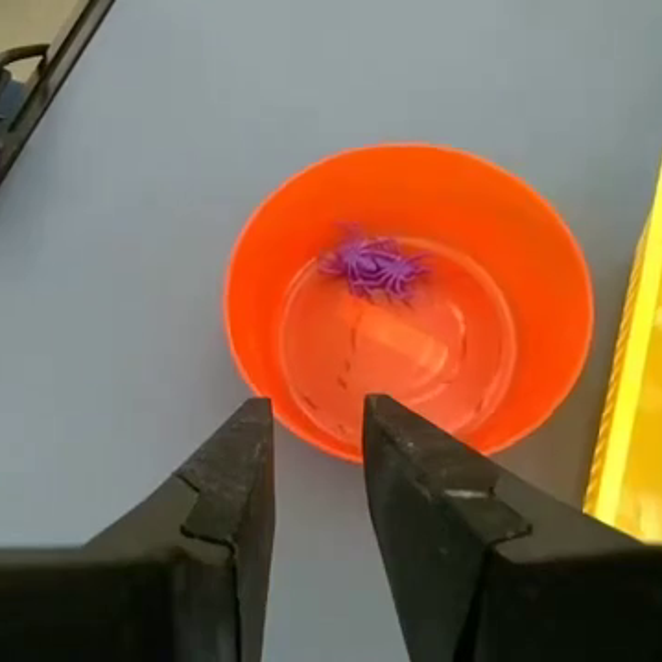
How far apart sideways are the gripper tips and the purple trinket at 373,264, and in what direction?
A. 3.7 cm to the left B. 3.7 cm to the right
B. 3.7 cm to the right
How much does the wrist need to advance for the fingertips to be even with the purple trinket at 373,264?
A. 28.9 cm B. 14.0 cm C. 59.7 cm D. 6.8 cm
B. 14.0 cm
